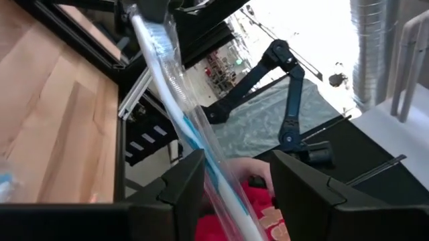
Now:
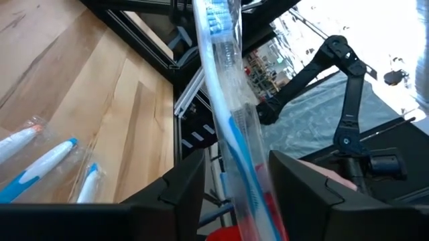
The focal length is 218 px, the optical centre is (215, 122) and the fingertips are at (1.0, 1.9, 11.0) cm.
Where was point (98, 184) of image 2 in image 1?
[10, 196]
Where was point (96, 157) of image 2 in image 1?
[9, 167]
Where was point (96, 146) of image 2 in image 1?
[11, 155]
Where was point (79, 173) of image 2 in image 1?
out of view
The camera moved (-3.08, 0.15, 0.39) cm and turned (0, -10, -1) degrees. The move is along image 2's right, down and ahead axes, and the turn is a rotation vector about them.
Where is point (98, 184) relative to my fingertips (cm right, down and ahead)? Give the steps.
In image 1: (10, 196)
Lens distortion: small
Without the rotation = (10, 196) rotated by (0, 10, 1) degrees = (71, 184)
Parallax in x = 71 - 98 = -27 px
Pixels from centre = 71 - 215 = -144 px
Depth = (focal length × move right - pixels from centre × move ahead) / parallax = (218 × (-3.08) - (-144) × 0.39) / (-27) = (-671.44 - (-56.16)) / (-27) = -615.28 / (-27) = 22.8 cm
Right of the camera ≈ -12.5 cm
Down from the camera ≈ 6.6 cm
From the fingertips = (right, down, depth) - fingertips = (-12.5, 6.6, 22.8) - (1.0, 1.9, 11.0) = (-13.5, 4.7, 11.8) cm
Is that point where the fingertips would close? no
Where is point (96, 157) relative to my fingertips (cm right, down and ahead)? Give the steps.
In image 1: (9, 167)
Lens distortion: small
Without the rotation = (9, 167) rotated by (0, 10, 1) degrees = (71, 158)
Parallax in x = 71 - 96 = -25 px
Pixels from centre = 71 - 215 = -144 px
Depth = (focal length × move right - pixels from centre × move ahead) / parallax = (218 × (-3.08) - (-144) × 0.39) / (-25) = (-671.44 - (-56.16)) / (-25) = -615.28 / (-25) = 24.6 cm
Right of the camera ≈ -13.7 cm
Down from the camera ≈ 4.0 cm
From the fingertips = (right, down, depth) - fingertips = (-13.7, 4.0, 24.6) - (1.0, 1.9, 11.0) = (-14.7, 2.1, 13.6) cm
Is that point where the fingertips would close? no
